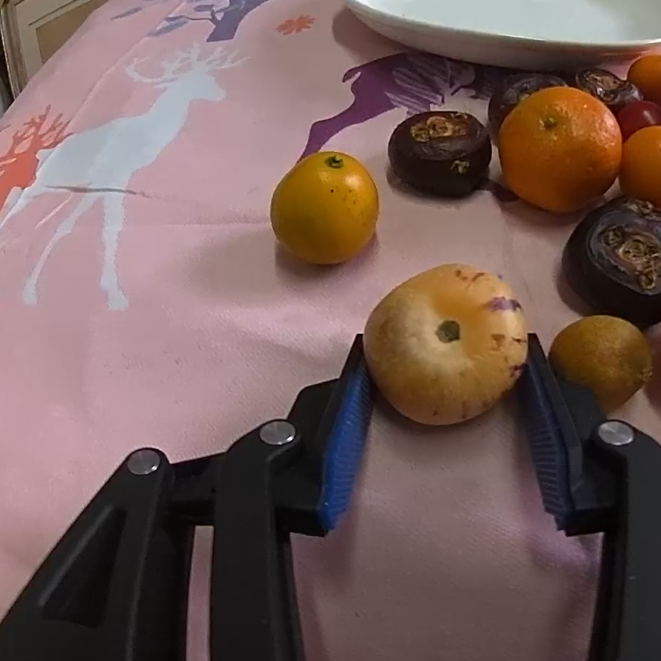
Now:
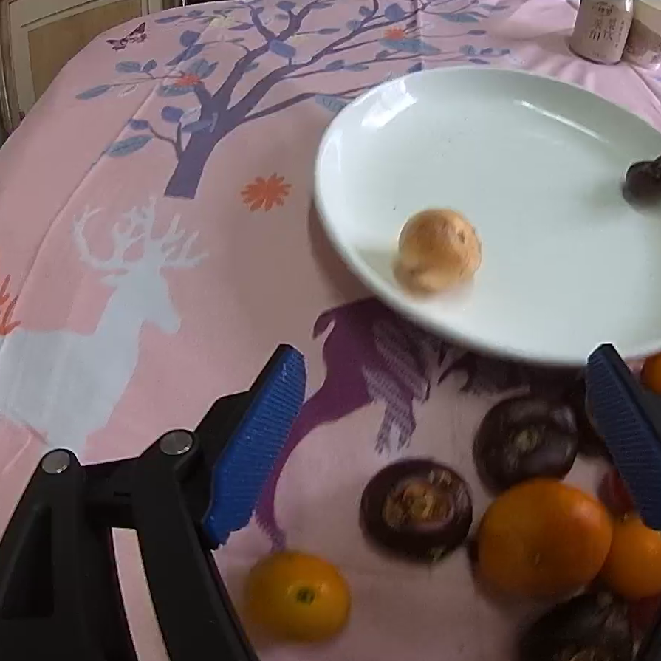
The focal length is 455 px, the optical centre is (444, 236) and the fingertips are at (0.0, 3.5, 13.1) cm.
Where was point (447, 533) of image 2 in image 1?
[469, 149]
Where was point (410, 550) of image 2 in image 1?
[437, 190]
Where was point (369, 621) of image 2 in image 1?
[401, 251]
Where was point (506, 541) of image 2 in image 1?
[522, 121]
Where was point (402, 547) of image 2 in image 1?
[429, 188]
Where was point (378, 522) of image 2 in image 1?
[405, 145]
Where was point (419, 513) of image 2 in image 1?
[441, 134]
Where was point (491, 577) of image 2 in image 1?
[517, 178]
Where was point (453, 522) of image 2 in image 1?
[473, 140]
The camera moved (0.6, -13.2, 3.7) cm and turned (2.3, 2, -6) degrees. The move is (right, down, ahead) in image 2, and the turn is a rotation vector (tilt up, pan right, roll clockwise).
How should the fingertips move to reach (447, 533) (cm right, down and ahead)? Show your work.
In image 1: (469, 149)
Lens distortion: too large to triangulate
Depth ≈ 13.7 cm
Right of the camera ≈ 0.1 cm
Down from the camera ≈ 10.6 cm
Offset = (right, down, depth) - fingertips = (0.1, 10.6, 13.7) - (0.0, 3.5, 13.1) = (0.1, 7.1, 0.6) cm
Is that point where the fingertips would close? no
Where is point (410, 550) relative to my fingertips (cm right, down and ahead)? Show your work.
In image 1: (437, 190)
Lens distortion: too large to triangulate
Depth ≈ 13.3 cm
Right of the camera ≈ -1.2 cm
Down from the camera ≈ 11.2 cm
Offset = (right, down, depth) - fingertips = (-1.2, 11.2, 13.3) - (0.0, 3.5, 13.1) = (-1.2, 7.7, 0.2) cm
Is that point where the fingertips would close? no
